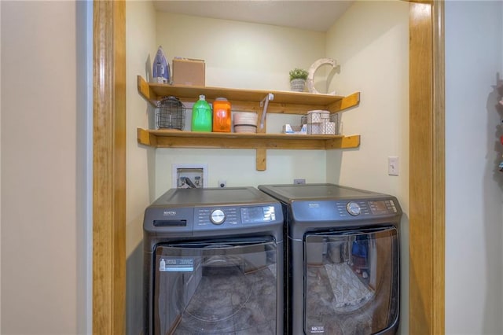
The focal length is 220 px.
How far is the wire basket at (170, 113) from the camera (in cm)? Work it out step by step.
Edge pixels: (170, 96), (170, 129)
Actual size ≈ 24.8 cm
Size in the image = 129 - 96 = 33 px
Distance from the camera = focal length * actual size / size in the image = 220 * 24.8 / 33 = 165.3 cm
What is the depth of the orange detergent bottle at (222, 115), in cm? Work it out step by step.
Edge pixels: (222, 97), (222, 132)
Actual size ≈ 26.1 cm
Size in the image = 132 - 97 = 35 px
Distance from the camera = focal length * actual size / size in the image = 220 * 26.1 / 35 = 164.1 cm
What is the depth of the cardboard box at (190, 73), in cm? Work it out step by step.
Edge pixels: (172, 71), (205, 71)
Actual size ≈ 23.6 cm
Size in the image = 205 - 172 = 33 px
Distance from the camera = focal length * actual size / size in the image = 220 * 23.6 / 33 = 157.3 cm
